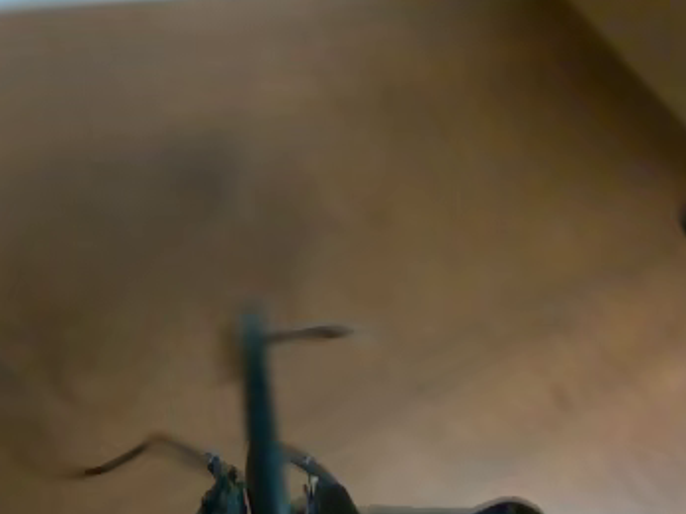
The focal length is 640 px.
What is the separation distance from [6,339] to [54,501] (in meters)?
0.096

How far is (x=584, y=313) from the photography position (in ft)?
1.862

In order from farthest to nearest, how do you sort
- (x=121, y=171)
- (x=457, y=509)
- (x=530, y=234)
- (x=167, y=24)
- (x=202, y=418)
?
1. (x=530, y=234)
2. (x=167, y=24)
3. (x=121, y=171)
4. (x=457, y=509)
5. (x=202, y=418)

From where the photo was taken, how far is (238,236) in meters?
0.457

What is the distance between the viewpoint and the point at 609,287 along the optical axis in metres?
0.603

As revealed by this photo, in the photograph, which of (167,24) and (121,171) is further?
(167,24)

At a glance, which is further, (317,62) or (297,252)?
(317,62)

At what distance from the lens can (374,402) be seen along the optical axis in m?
0.426

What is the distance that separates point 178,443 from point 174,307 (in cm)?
9.0

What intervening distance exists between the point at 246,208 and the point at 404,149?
0.183 metres

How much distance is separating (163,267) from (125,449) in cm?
12.4

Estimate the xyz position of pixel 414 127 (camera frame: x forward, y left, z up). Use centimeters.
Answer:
(61.8, -6.5, 12.1)

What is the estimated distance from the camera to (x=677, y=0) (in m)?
0.851

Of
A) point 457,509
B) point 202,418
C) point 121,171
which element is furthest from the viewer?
point 121,171

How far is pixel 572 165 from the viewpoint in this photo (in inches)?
27.35

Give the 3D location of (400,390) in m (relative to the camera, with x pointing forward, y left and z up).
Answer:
(0.441, -0.038, -0.092)

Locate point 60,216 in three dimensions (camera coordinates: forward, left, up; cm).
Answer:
(40.5, 18.4, 2.6)

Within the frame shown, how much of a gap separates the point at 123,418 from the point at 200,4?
399 millimetres

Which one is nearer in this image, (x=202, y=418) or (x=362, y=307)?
(x=202, y=418)

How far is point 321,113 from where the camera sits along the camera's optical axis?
0.573 m

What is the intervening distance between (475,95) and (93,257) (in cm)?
45.0

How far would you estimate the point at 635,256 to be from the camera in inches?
25.52

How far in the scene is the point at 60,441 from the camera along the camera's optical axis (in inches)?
12.92
